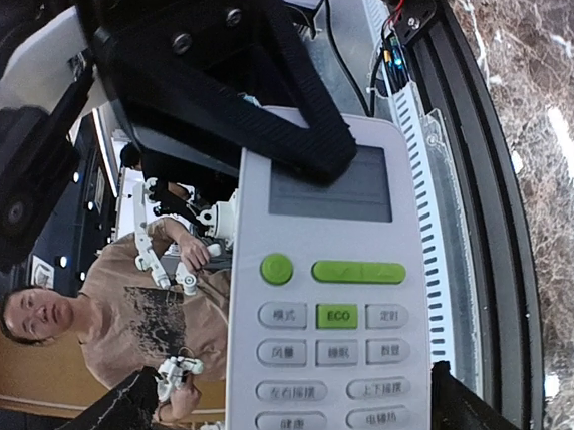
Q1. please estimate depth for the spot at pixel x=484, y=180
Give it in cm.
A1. 25cm.

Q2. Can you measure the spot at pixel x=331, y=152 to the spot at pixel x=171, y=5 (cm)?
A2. 7cm.

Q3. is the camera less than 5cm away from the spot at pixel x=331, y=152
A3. No.

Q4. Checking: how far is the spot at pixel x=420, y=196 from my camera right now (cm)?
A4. 32cm.

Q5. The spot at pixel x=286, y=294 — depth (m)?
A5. 0.09m.

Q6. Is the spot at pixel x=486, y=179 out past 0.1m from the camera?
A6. Yes.

